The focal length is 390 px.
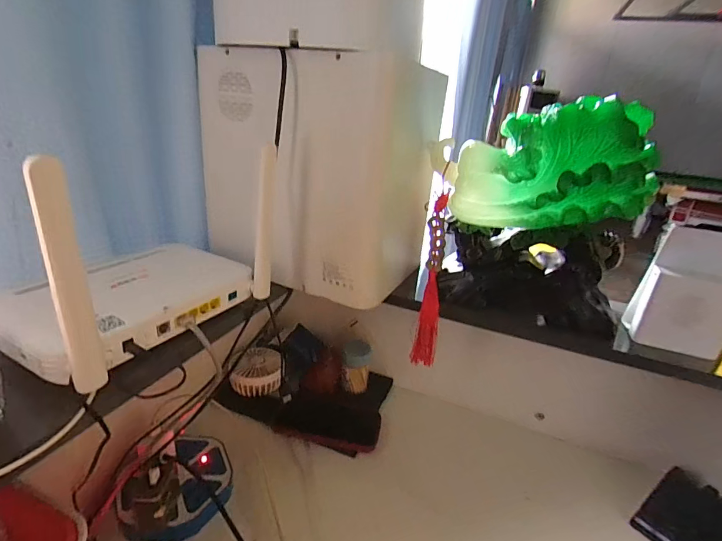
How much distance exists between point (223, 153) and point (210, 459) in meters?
0.396

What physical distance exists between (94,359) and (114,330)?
0.040 metres

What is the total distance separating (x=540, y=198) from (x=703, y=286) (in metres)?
0.184

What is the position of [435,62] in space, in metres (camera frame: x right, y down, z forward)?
(0.285, -0.791, 1.499)

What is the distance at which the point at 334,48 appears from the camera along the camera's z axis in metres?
0.386

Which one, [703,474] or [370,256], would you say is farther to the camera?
[703,474]

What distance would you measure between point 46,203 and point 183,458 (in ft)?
1.341

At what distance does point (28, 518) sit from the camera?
0.334m

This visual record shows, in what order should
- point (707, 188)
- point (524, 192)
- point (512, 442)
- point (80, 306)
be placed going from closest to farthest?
point (80, 306)
point (524, 192)
point (512, 442)
point (707, 188)

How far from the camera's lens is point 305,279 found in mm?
498

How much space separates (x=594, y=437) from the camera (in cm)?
60.1

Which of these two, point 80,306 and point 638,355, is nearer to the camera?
point 80,306

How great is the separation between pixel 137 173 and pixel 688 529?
795 millimetres

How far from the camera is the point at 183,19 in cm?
44.0

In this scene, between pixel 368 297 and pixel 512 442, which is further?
pixel 512 442

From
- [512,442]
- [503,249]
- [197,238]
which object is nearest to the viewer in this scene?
[503,249]

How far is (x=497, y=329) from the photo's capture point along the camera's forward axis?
0.503 m

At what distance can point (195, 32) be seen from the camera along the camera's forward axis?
450mm

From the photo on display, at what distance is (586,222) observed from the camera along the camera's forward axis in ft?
1.416

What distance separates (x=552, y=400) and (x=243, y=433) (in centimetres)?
46.5

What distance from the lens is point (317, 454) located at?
0.575 m

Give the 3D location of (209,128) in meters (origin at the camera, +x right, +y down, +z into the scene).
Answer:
(-0.188, -0.176, 0.488)

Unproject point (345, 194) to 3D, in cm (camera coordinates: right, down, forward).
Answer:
(-1.7, -8.5, 44.1)
